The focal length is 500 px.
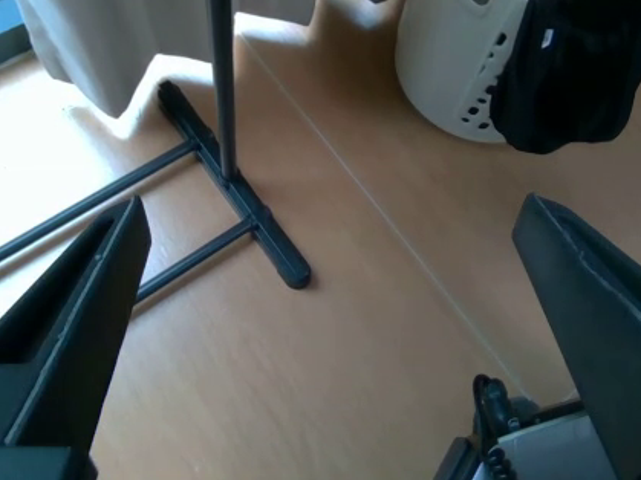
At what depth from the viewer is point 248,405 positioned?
0.68 meters

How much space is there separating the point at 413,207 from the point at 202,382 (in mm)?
418

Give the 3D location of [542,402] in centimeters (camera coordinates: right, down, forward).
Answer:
(31.7, 23.4, 73.8)

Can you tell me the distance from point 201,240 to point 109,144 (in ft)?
0.71

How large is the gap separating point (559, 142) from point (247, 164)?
443 millimetres

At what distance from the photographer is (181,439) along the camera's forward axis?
2.155ft

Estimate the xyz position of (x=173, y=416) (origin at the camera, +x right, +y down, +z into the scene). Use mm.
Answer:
(-199, 236, 664)

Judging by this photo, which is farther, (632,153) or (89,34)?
(632,153)

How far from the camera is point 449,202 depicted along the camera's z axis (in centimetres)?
82.4

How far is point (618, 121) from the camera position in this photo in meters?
0.56

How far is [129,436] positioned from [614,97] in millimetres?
714

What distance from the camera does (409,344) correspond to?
740 millimetres

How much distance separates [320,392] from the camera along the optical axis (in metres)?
0.70

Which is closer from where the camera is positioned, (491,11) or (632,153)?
(491,11)

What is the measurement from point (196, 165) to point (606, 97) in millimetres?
557

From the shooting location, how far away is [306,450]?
0.68m

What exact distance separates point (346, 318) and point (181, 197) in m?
0.31

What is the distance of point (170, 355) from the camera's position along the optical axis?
68.7 centimetres

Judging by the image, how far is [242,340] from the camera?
707 millimetres

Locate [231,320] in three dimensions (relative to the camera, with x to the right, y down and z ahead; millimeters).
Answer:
(-129, 114, 713)
